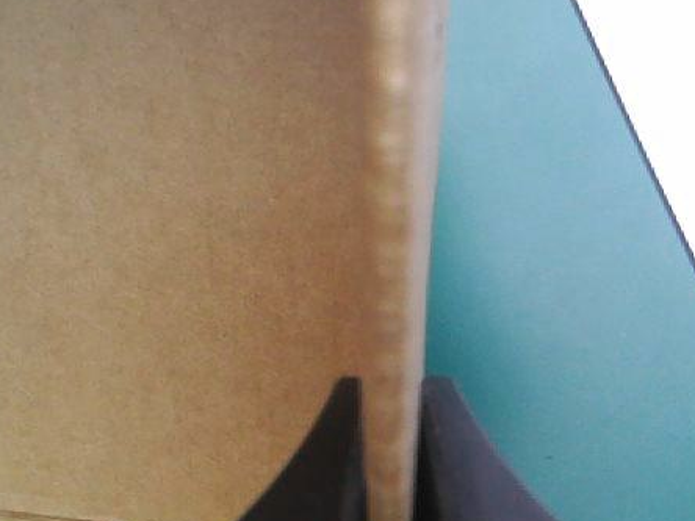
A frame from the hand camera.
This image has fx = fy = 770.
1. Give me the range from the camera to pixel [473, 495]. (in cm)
8.6
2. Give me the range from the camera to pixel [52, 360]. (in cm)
20.9
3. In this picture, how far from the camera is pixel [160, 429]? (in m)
0.211
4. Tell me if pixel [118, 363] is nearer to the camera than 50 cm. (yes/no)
yes
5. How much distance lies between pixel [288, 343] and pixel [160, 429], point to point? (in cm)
4.8
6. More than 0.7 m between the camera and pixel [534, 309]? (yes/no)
no
